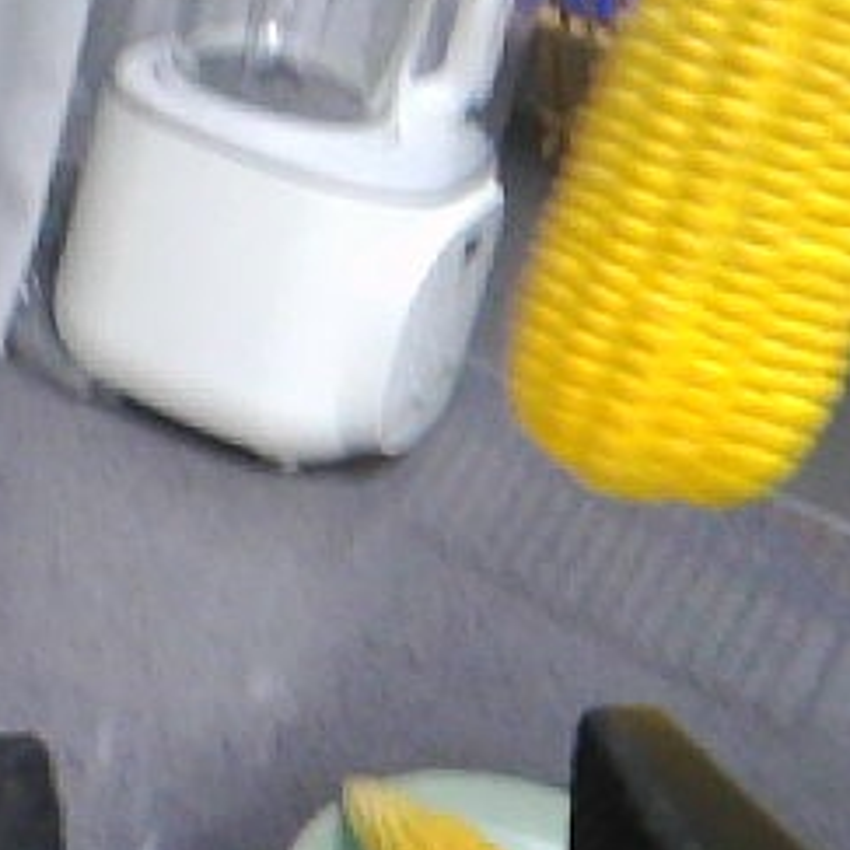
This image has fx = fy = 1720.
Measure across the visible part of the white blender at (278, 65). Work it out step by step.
Physical size: about 20.3 cm
Edges: (132, 28), (485, 118)
Size in pixels = sqrt((485 - 132)^2 + (118 - 28)^2) = 364 px
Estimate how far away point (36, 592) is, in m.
0.772
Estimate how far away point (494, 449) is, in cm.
101.4
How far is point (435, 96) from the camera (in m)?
0.935
